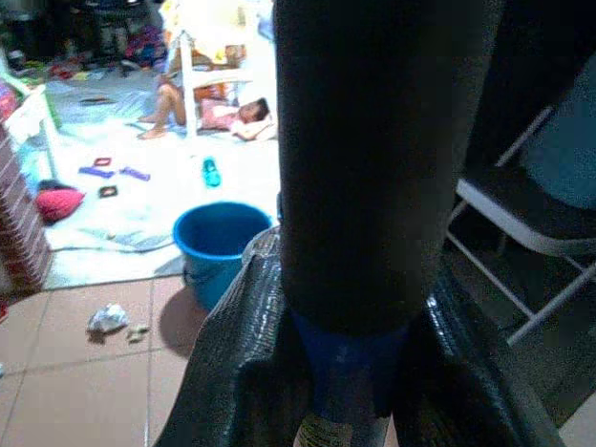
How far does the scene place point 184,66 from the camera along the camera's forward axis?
5.977ft

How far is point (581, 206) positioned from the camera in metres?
0.916

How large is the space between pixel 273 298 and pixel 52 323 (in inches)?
46.81

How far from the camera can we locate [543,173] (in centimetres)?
98.8

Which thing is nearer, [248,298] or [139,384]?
[248,298]

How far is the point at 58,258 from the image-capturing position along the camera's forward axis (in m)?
1.228

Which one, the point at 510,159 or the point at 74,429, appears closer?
the point at 74,429

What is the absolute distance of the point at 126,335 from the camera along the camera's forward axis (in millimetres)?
1018

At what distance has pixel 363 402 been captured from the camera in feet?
0.227

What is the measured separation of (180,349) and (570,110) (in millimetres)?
1137

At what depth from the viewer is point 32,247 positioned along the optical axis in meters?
1.088

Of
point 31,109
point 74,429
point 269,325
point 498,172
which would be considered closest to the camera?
point 269,325

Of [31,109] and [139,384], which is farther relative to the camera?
[31,109]

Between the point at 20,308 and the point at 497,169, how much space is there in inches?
53.89

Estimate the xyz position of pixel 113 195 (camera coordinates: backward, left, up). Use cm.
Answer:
(-154.7, 73.8, 11.3)

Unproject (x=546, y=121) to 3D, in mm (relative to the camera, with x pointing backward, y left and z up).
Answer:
(-1073, -695, 284)

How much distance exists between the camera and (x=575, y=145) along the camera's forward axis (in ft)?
2.990

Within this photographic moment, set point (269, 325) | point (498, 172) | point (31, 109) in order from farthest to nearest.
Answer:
point (31, 109), point (498, 172), point (269, 325)

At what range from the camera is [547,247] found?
82.1cm

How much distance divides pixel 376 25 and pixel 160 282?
1228 millimetres

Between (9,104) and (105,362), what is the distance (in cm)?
82.3

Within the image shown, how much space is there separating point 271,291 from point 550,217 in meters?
1.004

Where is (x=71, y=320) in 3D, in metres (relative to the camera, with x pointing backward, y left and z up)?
(-1.040, 0.608, -0.260)
